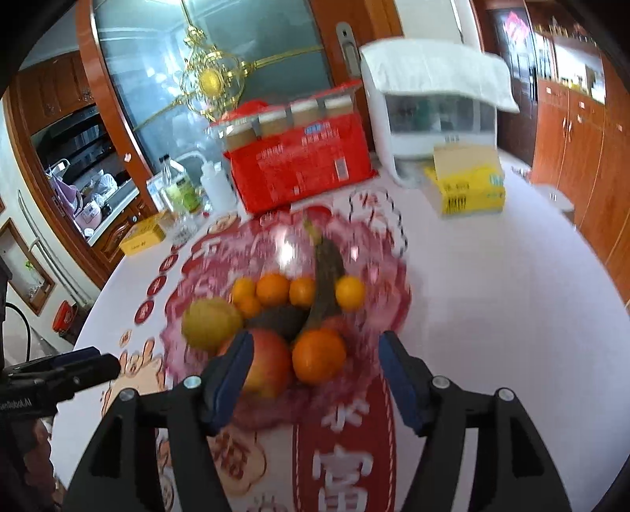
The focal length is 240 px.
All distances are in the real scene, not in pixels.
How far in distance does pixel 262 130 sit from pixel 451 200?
0.358m

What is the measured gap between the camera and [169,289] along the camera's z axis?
0.406 metres

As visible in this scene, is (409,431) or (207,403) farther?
(409,431)

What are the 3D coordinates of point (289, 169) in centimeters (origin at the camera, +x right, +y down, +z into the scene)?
(-5.0, -19.9, 43.9)

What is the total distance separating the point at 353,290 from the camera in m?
0.239

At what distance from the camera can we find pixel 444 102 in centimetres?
30.8

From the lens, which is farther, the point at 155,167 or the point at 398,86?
the point at 155,167

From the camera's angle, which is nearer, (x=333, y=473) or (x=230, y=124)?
(x=333, y=473)

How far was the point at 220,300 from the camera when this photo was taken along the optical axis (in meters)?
0.238

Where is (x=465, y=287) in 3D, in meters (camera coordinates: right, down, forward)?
(0.188, 0.020, 0.260)

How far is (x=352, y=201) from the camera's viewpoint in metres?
0.452

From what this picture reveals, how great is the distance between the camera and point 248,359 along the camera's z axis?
10.6 cm

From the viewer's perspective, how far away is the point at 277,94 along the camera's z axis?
47.8cm

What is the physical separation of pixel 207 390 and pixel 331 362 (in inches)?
4.71

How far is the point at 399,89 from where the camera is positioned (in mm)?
276

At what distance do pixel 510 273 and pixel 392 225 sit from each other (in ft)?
0.662

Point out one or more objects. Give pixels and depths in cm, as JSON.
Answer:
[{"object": "white appliance", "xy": [433, 117], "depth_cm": 33.1}, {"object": "yellow pear", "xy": [210, 324], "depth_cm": 20.9}, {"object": "apple", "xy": [265, 368], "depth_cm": 16.4}, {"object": "dark avocado", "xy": [282, 319], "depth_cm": 23.8}, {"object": "blackened banana", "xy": [328, 268], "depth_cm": 25.4}, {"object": "yellow tissue box", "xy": [468, 184], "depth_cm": 31.6}]

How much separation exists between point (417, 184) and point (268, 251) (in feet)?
1.052
